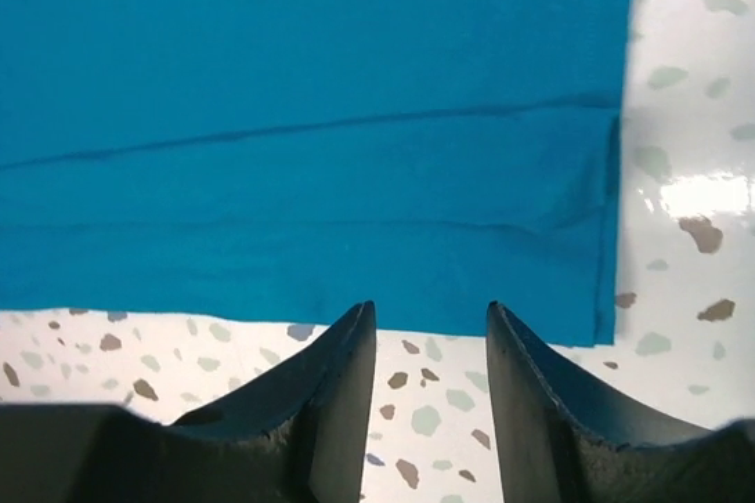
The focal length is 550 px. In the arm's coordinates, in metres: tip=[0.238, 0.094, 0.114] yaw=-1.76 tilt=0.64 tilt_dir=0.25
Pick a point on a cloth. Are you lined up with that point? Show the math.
Cloth: pixel (255, 114)
Where the gripper would land if it went straight down: (500, 224)
Error right in the image ≈ -0.124 m
Error up in the image ≈ 0.046 m
Image right, in the arm's axes = (cos(yaw), sin(yaw)) = (cos(-1.76), sin(-1.76)) = (-0.188, -0.982)
Image up, in the arm's axes = (-sin(yaw), cos(yaw)) = (0.982, -0.188)
Move = error right × image right + error up × image up = -0.124 × (-0.188, -0.982) + 0.046 × (0.982, -0.188) = (0.068, 0.113) m
Goal = tip + move = (0.238, 0.094) + (0.068, 0.113) = (0.306, 0.207) m
Distance to move = √(0.068² + 0.113²) = 0.132 m
Lined up (within 0.02 m)? 0.132 ≥ 0.02, so no
